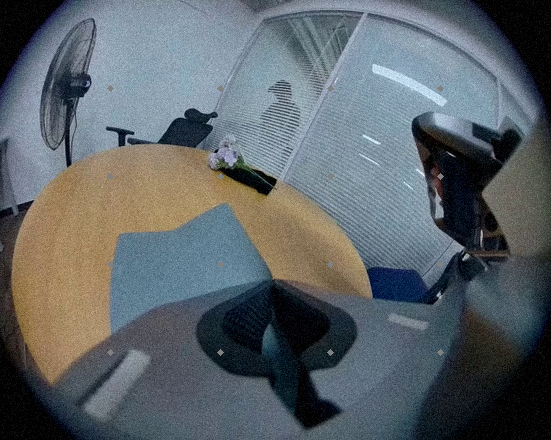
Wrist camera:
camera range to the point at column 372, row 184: 57.3 centimetres
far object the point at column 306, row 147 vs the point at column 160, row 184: The point at column 306, row 147
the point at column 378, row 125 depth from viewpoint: 48.8 centimetres
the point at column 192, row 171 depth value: 36.5 centimetres
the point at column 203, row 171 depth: 40.5 centimetres
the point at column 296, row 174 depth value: 79.8 centimetres
